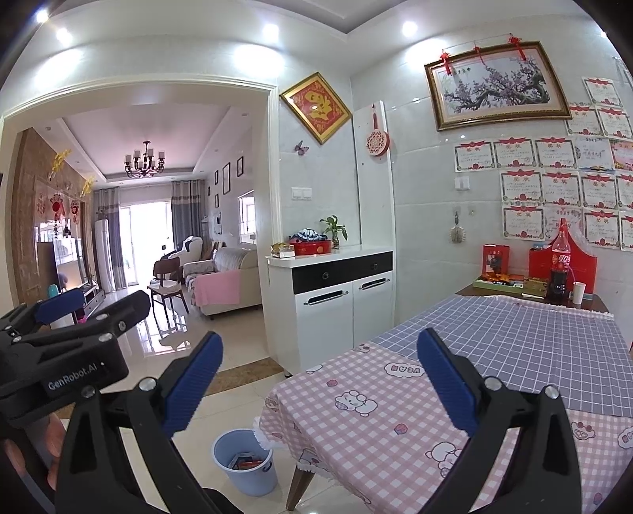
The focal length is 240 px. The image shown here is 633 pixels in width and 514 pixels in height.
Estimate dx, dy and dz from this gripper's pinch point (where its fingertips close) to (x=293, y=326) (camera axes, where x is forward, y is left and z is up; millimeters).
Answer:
(1251, 145, -326)

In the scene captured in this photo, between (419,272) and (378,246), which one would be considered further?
(378,246)

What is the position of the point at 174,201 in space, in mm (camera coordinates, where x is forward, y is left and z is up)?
(5173, 3590, 1583)

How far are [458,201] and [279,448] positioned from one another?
1.592 m

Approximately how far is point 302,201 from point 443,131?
3.698 feet

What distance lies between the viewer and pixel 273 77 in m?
1.421

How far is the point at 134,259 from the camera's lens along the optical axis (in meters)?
4.681

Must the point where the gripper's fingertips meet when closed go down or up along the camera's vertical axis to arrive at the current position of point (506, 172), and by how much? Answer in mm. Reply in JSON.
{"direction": "up", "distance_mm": 582}

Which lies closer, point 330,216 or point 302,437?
point 302,437

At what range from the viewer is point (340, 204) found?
190.4cm

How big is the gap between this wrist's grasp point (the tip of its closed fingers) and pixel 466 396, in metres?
0.082

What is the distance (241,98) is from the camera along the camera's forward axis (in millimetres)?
1442

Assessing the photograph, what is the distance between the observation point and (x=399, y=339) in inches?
25.87

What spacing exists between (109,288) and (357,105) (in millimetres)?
5871

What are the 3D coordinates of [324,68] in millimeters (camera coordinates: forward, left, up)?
(1675, -55, 1772)

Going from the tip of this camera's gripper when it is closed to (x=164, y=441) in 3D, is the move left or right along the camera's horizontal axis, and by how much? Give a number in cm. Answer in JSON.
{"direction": "left", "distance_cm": 4.7}

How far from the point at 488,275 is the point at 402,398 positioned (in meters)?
1.072

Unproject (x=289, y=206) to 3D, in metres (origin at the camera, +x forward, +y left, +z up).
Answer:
(1.625, 0.198, 0.392)

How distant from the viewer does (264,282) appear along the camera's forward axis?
1732 millimetres

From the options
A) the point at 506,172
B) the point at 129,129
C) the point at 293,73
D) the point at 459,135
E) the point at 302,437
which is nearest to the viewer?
the point at 302,437

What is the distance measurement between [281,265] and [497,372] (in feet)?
3.742

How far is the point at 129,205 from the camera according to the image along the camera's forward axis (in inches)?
175.31

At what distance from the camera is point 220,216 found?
447.9 centimetres

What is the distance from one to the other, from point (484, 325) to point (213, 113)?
353.3cm

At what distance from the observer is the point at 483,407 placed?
0.205 feet

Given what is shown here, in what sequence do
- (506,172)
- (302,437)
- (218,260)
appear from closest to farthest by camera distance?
(302,437), (506,172), (218,260)

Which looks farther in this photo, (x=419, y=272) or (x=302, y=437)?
(x=419, y=272)
